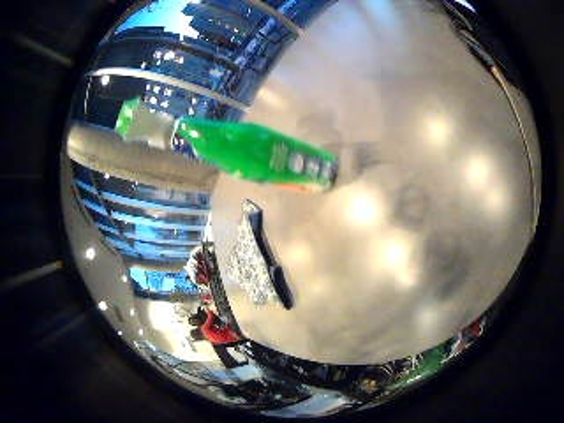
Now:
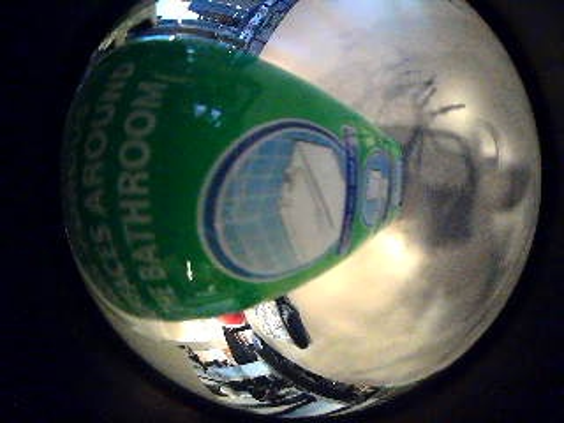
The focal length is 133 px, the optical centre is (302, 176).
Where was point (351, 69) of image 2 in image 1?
[308, 115]
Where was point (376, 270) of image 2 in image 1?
[319, 207]
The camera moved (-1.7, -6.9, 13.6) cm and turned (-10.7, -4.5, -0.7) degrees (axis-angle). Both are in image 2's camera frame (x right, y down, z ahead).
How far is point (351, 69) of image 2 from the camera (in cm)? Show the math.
In image 1: (308, 115)
Lens distortion: too large to triangulate
Depth ≈ 11.6 cm
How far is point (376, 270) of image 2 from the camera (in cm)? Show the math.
In image 1: (319, 207)
Lens distortion: too large to triangulate
Depth ≈ 8.8 cm
